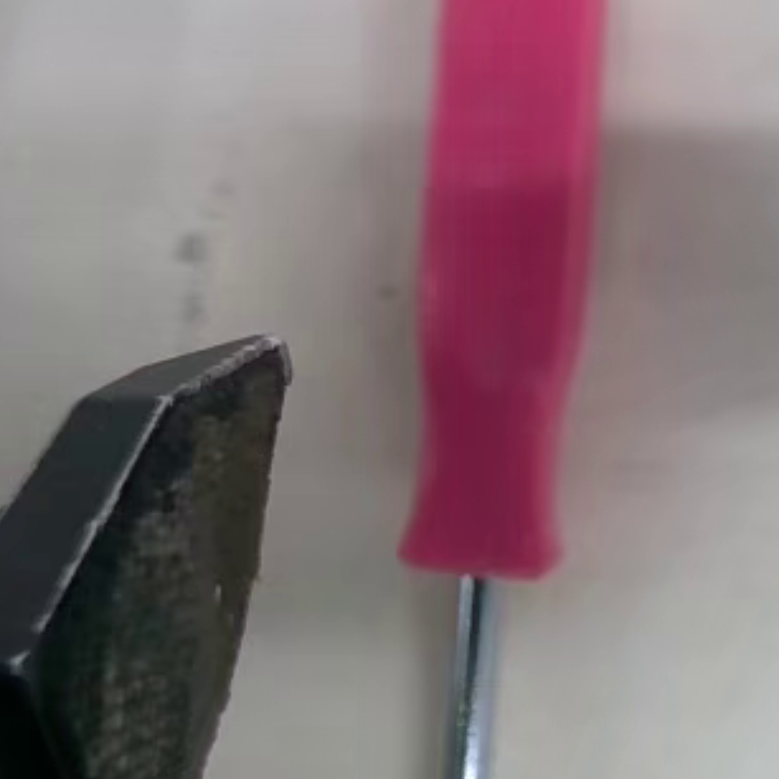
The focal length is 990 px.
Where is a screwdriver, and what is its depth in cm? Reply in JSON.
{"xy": [506, 336], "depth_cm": 12.5}
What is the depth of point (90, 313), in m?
0.14
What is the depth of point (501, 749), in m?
0.13
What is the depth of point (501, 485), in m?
0.12
